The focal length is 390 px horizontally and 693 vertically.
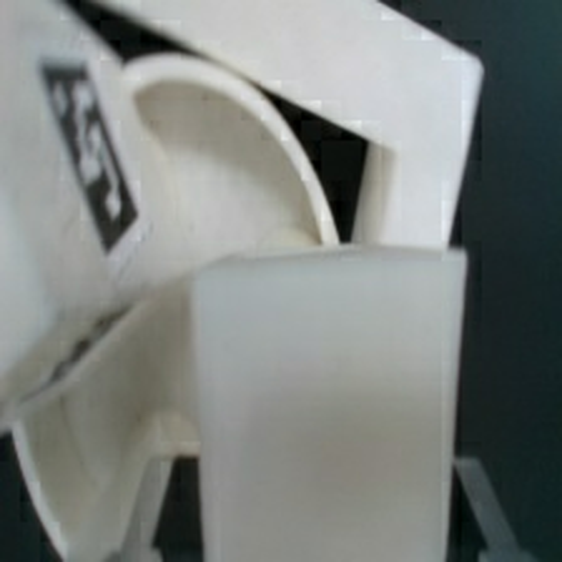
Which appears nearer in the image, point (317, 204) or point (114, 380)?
point (317, 204)

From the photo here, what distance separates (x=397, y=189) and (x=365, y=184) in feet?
0.076

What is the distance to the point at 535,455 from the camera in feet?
0.543

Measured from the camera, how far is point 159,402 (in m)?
0.142

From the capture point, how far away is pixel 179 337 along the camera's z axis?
13.9 centimetres

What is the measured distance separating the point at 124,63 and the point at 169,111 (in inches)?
0.88

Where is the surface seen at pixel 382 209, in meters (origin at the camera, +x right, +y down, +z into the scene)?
(0.029, -0.011, 0.119)

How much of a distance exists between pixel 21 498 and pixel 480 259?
0.601 ft

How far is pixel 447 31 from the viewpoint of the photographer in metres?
0.140

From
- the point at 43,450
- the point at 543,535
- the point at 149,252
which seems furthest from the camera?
the point at 543,535

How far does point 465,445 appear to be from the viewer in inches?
6.39

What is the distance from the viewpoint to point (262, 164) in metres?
0.130

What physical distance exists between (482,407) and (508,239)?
0.128ft

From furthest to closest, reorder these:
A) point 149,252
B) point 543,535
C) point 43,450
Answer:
point 543,535, point 43,450, point 149,252

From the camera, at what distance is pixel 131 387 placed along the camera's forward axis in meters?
0.141

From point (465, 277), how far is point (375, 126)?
0.210 ft

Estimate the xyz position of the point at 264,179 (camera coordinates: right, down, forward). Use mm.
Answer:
(-7, -18, 131)

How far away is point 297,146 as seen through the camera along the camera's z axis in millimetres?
112

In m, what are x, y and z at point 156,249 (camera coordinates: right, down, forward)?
(-0.036, -0.004, 0.111)

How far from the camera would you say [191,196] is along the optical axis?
133 mm

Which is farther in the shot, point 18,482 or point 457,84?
point 18,482

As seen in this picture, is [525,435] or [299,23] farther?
[525,435]

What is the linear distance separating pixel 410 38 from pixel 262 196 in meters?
0.053
